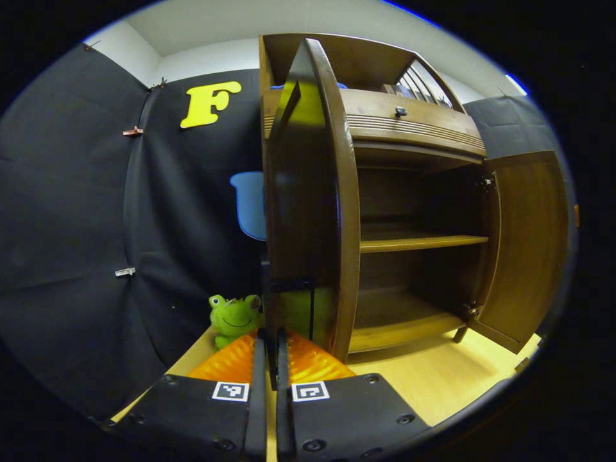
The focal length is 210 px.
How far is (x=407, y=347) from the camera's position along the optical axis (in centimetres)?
48.5

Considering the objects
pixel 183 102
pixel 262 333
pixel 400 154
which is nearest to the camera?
pixel 262 333

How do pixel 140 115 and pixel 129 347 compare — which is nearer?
pixel 129 347

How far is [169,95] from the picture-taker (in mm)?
648

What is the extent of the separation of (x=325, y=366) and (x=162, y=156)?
0.97 meters

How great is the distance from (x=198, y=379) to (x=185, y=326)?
3.269 ft

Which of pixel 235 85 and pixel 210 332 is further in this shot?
pixel 235 85

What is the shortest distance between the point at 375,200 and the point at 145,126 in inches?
42.66

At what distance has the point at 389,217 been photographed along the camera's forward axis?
68.8 centimetres

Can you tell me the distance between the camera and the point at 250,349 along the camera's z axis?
9.6 centimetres

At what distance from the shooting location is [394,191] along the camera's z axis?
0.68 meters

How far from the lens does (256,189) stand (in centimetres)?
75.6

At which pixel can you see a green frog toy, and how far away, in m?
[231,317], 0.453 m

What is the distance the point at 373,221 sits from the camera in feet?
2.24

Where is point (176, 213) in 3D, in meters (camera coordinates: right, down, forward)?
(-0.533, -0.086, 0.716)

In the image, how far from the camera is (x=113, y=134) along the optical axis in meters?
0.47

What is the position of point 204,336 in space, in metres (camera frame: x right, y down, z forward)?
(-0.323, 0.400, 0.529)

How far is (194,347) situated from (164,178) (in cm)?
75.2
